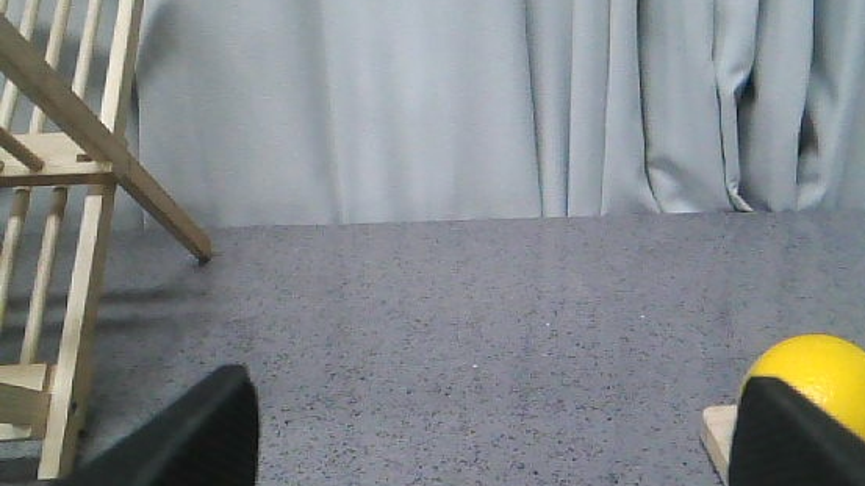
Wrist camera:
Along the approach direction, how far is the slatted wooden rack at pixel 63,174 past the fingertips (centimeters)?
about 34.6 cm
What is the projected distance from the fingertips to the lemon at pixel 821,385 along the approach direction (centimeters)?
about 21.7 cm
Relative to my fingertips, how far to the side is the lemon at pixel 821,385 (centimeters)?
right 15.6 cm
Give me the side offset to the slatted wooden rack at pixel 63,174, measured from the fingertips. In centimeters, please.
left 25.6 cm
